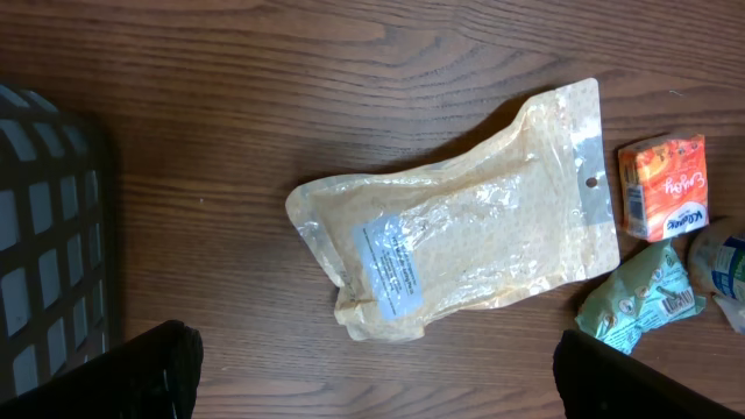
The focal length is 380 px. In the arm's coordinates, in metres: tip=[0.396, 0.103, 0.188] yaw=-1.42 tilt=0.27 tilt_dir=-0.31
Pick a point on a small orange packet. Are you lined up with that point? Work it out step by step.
Small orange packet: at (664, 162)
Going straight down, the gripper lands at: (342, 209)
Error right in the picture ≈ 0.237 m
Error up in the picture ≈ 0.031 m
Picture right, in the arm's axes = (cos(yaw), sin(yaw)) = (cos(-1.42), sin(-1.42)) = (0.150, -0.989)
Picture up, in the arm's axes = (-sin(yaw), cos(yaw)) = (0.989, 0.150)
Move = error right × picture right + error up × picture up = 0.237 × (0.150, -0.989) + 0.031 × (0.989, 0.150) = (0.066, -0.230) m
Target = tip + move = (0.396, 0.103) + (0.066, -0.230) = (0.462, -0.127) m
Distance to move = √(0.066² + (-0.230)²) = 0.239 m
Lined up (within 0.02 m)? 0.239 ≥ 0.02, so no
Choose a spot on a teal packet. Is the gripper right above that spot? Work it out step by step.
Teal packet: at (645, 298)
Going straight down, the gripper lands at: (342, 209)
Error right in the picture ≈ 0.233 m
Error up in the picture ≈ -0.073 m
Picture right, in the arm's axes = (cos(yaw), sin(yaw)) = (cos(-1.42), sin(-1.42)) = (0.150, -0.989)
Picture up, in the arm's axes = (-sin(yaw), cos(yaw)) = (0.989, 0.150)
Move = error right × picture right + error up × picture up = 0.233 × (0.150, -0.989) + (-0.073) × (0.989, 0.150) = (-0.037, -0.241) m
Target = tip + move = (0.396, 0.103) + (-0.037, -0.241) = (0.359, -0.138) m
Distance to move = √((-0.037)² + (-0.241)²) = 0.244 m
Lined up (within 0.02 m)? 0.244 ≥ 0.02, so no
